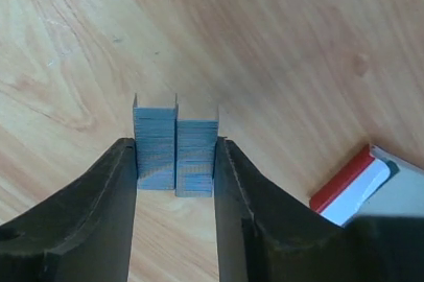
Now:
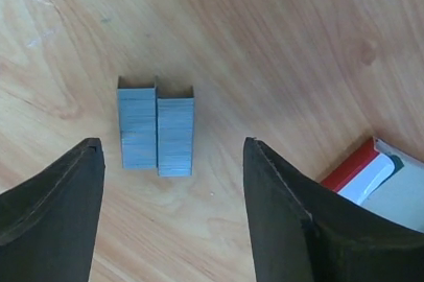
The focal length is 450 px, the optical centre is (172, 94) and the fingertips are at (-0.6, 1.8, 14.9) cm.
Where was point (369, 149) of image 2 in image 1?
[365, 155]
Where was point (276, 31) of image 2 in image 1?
[274, 47]
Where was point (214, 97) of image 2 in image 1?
[218, 108]
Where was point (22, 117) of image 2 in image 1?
[42, 130]
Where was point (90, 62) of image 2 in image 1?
[104, 78]
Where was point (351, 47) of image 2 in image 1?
[344, 60]
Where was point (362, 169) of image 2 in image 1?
[360, 174]
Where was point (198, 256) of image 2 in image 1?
[207, 259]
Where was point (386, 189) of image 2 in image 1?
[384, 193]
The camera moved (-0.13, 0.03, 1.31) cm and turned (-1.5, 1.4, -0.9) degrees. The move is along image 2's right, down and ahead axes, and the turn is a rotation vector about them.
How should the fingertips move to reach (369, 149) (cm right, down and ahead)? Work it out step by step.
In image 1: (365, 155)
Lens distortion: small
Without the rotation = (365, 155) rotated by (1.5, -1.4, 0.9) degrees = (351, 145)
Disparity in x = 351 − 369 = -18 px
Pixels from centre = 351 − 172 = 179 px
Depth = (focal length × move right − pixels from centre × move ahead) / disparity = (450 × (-0.13) − 179 × 1.31) / (-18) = (-58.5 − 234.49) / (-18) = -292.99 / (-18) = 16.3 cm
Right of the camera = (x − centre x) × depth / focal length = (369 − 172) × 16.3 / 450 = 7.1 cm
Down from the camera = (y − centre y) × depth / focal length = (149 − 94) × 16.3 / 450 = 2.0 cm
Offset = (right, down, depth) − fingertips = (7.1, 2.0, 16.3) − (-0.6, 1.8, 14.9) = (7.7, 0.2, 1.4) cm
Between the fingers? no
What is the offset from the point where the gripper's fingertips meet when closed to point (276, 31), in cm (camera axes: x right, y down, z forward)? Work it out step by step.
In image 1: (274, 47)
Lens distortion: small
Without the rotation = (274, 47) rotated by (1.5, -1.4, 0.9) degrees = (264, 37)
Disparity in x = 264 − 276 = -12 px
Pixels from centre = 264 − 172 = 92 px
Depth = (focal length × move right − pixels from centre × move ahead) / disparity = (450 × (-0.13) − 92 × 1.31) / (-12) = (-58.5 − 120.52) / (-12) = -179.02 / (-12) = 14.9 cm
Right of the camera = (x − centre x) × depth / focal length = (276 − 172) × 14.9 / 450 = 3.4 cm
Down from the camera = (y − centre y) × depth / focal length = (31 − 94) × 14.9 / 450 = -2.1 cm
Offset = (right, down, depth) − fingertips = (3.4, -2.1, 14.9) − (-0.6, 1.8, 14.9) = (4.0, -3.9, 0.0) cm
Between the fingers? no
